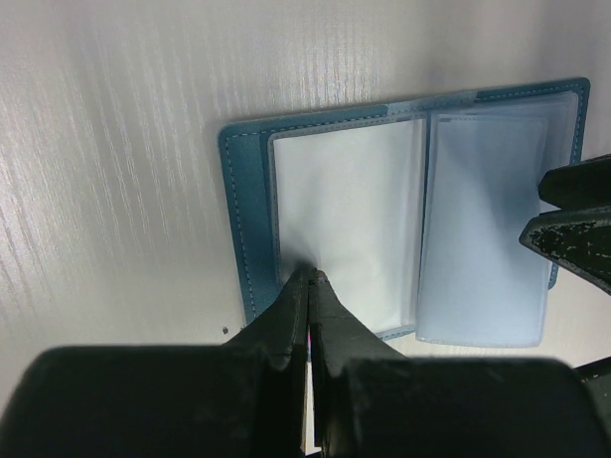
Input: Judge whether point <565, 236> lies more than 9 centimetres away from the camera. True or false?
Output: true
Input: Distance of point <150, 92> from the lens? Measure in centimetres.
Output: It's roughly 12 centimetres from the lens.
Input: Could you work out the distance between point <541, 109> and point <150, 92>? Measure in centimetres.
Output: My estimate is 15 centimetres.
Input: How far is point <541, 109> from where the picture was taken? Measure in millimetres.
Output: About 159 millimetres from the camera.
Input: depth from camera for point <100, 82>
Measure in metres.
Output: It's 0.11 metres away.
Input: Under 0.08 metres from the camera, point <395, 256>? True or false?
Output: false
